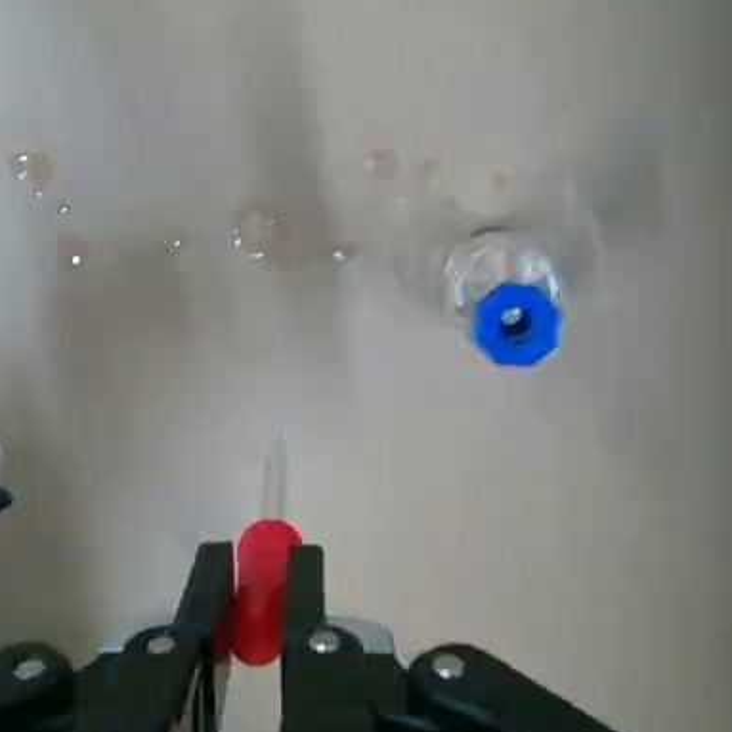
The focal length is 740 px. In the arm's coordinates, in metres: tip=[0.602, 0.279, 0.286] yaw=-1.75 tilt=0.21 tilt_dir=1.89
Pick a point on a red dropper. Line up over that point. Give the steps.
Red dropper: pixel (262, 570)
Going straight down, the gripper lands at: (381, 310)
Gap right in the picture ≈ 0.002 m
Gap up in the picture ≈ 0.006 m (measured in the arm's xy plane; from this camera angle, the point appears below the landing spot)
Picture right, in the arm's axes = (cos(yaw), sin(yaw)) = (cos(-1.75), sin(-1.75)) = (-0.178, -0.984)
Picture up, in the arm's axes = (-sin(yaw), cos(yaw)) = (0.984, -0.178)
Move = gap right × picture right + gap up × picture up = 0.002 × (-0.178, -0.984) + 0.006 × (0.984, -0.178) = (0.006, -0.003) m
New position = tip + move = (0.602, 0.279) + (0.006, -0.003) = (0.608, 0.276) m
Distance to move = √(0.006² + (-0.003)²) = 0.007 m
Already lined up (within 0.02 m)? 0.007 < 0.02, so yes
